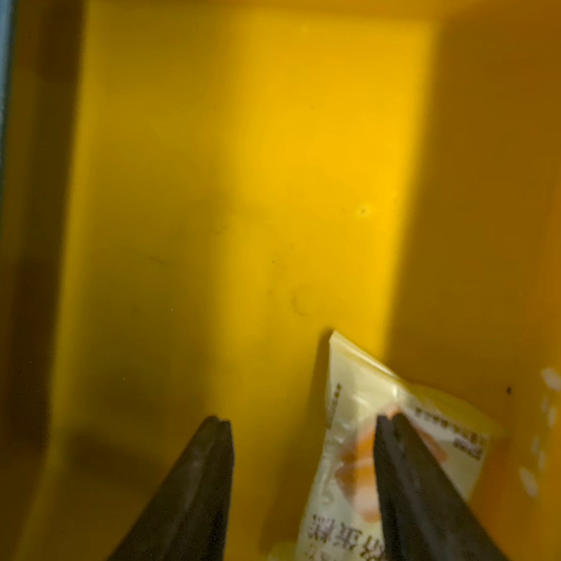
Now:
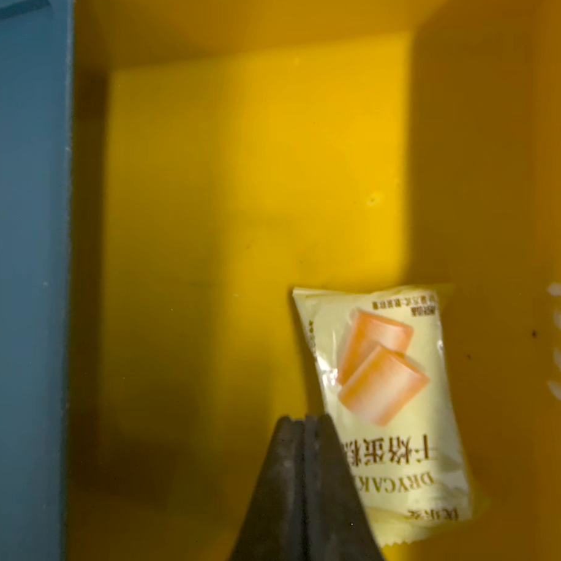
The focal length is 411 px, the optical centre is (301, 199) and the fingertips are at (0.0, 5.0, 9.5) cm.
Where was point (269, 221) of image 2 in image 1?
[246, 209]
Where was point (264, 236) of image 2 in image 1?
[238, 224]
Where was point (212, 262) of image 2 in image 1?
[178, 240]
